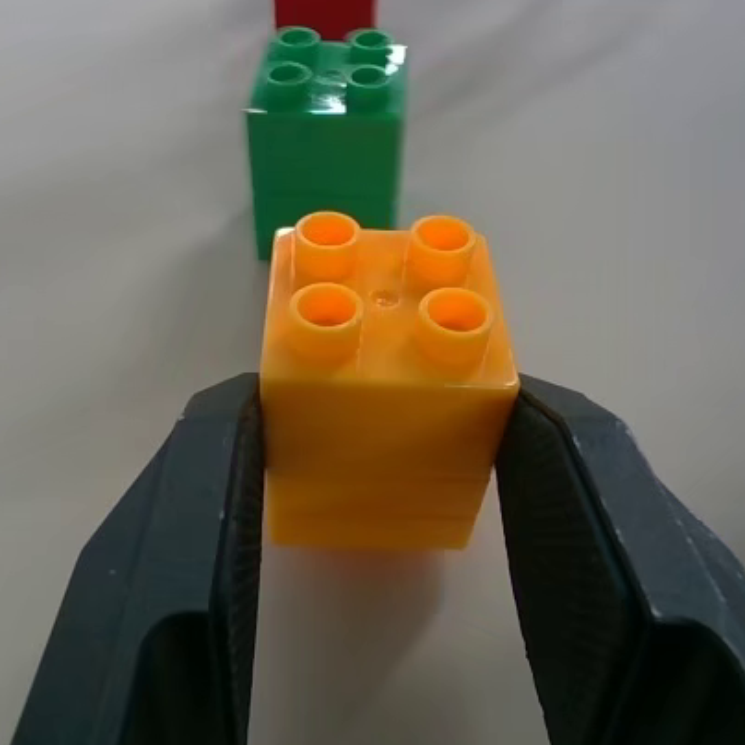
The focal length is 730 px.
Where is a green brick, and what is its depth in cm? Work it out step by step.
Position in the image: (323, 117)
Endpoints: (248, 138), (401, 138)
Size in pixels = 401 - 248 = 153 px
Real size ≈ 3.1 cm
Distance = focal length · real size / size in pixels = 730 · 3.1 / 153 = 14.8 cm
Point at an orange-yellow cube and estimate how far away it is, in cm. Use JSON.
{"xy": [390, 380], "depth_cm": 8.8}
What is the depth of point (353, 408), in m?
0.091
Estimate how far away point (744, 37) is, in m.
0.237
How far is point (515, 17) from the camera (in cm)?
24.9
